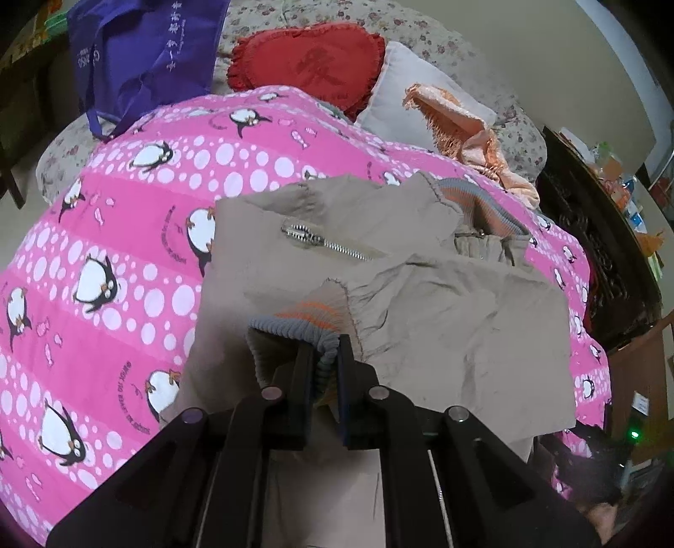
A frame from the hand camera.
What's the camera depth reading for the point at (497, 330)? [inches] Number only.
8.7
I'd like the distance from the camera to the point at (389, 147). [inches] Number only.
15.3
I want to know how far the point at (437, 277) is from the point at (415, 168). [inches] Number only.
8.5
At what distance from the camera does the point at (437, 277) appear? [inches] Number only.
8.1
